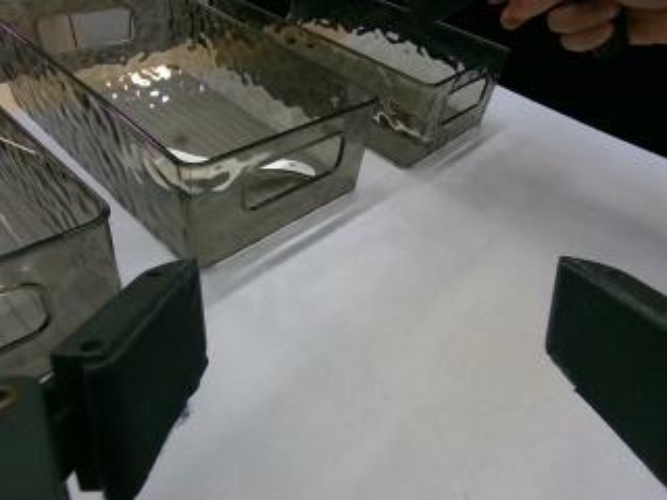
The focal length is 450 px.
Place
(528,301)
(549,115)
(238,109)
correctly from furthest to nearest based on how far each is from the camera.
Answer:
(549,115), (238,109), (528,301)

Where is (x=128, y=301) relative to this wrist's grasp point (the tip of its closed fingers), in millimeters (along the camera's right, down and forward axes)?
(-47, 1, -35)

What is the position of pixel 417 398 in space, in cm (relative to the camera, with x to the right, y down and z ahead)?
(4.4, 7.7, 23.2)

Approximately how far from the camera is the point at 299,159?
1.103ft

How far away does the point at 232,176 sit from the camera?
24.1cm

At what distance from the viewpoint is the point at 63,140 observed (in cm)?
32.8

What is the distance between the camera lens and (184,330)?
0.087 metres

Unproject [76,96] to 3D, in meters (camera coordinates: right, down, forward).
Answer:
(-0.156, -0.093, 0.275)

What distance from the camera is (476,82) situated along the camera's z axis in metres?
0.402

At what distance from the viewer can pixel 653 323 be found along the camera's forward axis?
7.2 cm

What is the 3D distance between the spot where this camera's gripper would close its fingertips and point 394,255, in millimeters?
198

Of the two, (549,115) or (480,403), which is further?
(549,115)

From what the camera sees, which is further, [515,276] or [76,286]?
[515,276]

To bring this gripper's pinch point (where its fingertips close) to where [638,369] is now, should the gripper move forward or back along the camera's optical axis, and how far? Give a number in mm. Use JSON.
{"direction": "back", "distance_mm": 38}

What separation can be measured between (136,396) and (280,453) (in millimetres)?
151

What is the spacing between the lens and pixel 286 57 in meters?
0.349

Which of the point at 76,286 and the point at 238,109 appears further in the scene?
the point at 238,109

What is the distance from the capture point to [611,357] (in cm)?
8.1

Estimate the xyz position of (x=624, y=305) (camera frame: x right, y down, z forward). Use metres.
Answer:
(0.051, 0.010, 0.078)

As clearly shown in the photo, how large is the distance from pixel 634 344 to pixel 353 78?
0.339 m

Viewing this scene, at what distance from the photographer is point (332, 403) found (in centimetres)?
22.3

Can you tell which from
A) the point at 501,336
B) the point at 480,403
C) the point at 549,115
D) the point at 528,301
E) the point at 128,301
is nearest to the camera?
the point at 128,301

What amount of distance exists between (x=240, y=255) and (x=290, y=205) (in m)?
0.046

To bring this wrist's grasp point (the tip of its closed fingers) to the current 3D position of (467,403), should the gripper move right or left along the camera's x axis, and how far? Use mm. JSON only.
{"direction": "right", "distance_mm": 59}

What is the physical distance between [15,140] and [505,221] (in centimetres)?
32.6

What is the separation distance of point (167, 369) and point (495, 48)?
1.473ft
